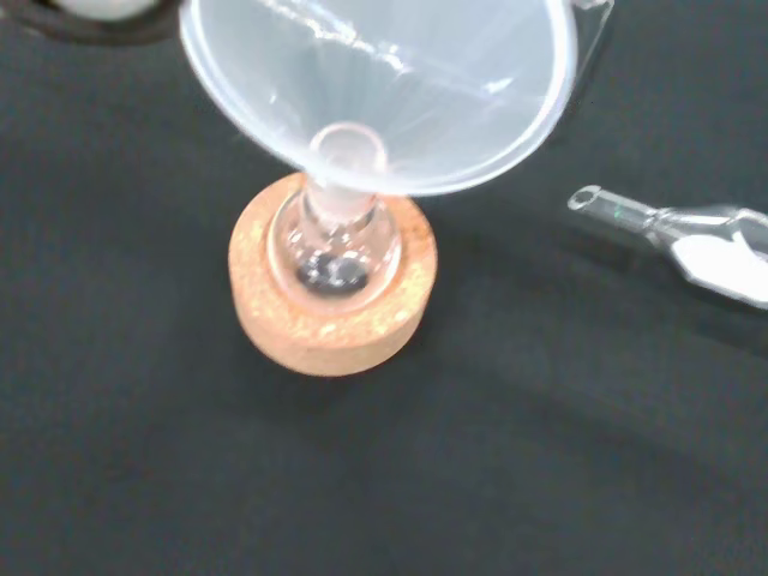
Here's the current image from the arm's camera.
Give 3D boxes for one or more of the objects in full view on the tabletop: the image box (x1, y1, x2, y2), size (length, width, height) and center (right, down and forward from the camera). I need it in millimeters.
cork ring stand: [229, 174, 437, 377]; [77, 70, 31]; [-21, -2, 288] mm

